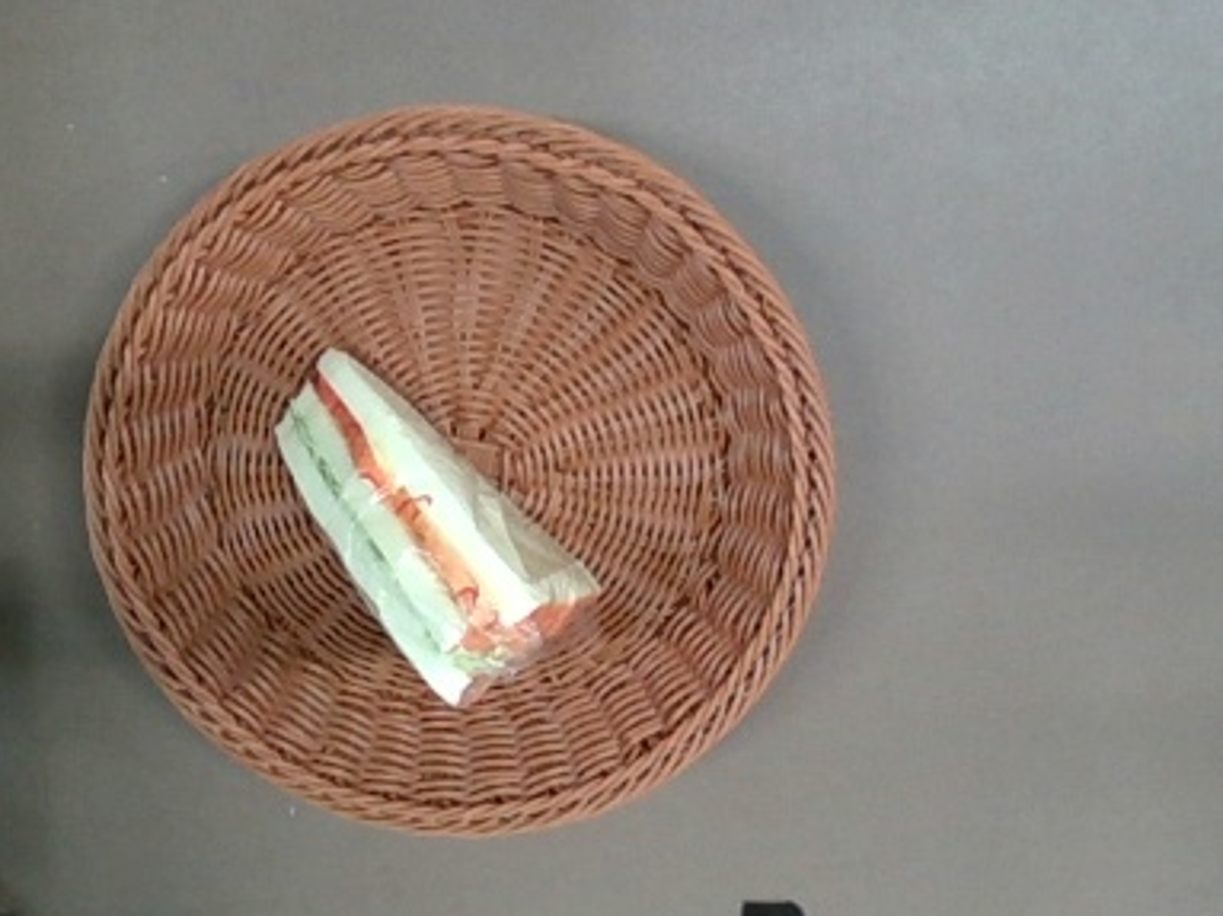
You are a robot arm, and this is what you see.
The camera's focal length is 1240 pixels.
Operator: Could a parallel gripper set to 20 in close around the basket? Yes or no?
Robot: Yes
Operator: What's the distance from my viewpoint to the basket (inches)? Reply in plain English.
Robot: The distance from the camera to the basket is 20.4 in.
